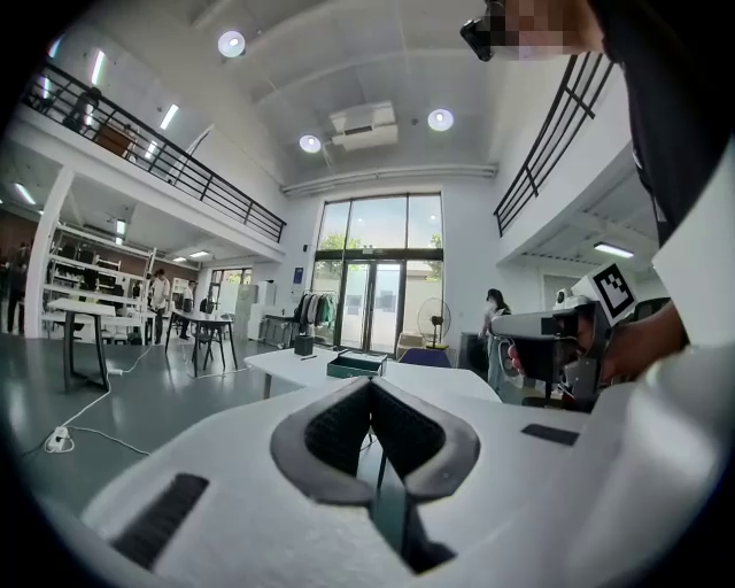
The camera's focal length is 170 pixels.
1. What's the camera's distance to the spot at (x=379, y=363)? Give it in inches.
32.8 inches
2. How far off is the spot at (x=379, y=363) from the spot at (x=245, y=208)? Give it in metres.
5.099 metres
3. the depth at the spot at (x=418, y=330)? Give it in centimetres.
404.6 centimetres
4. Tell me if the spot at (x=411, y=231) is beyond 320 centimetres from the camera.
Yes
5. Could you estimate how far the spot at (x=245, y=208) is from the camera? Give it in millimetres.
3754 millimetres
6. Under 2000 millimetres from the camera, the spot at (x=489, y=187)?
No
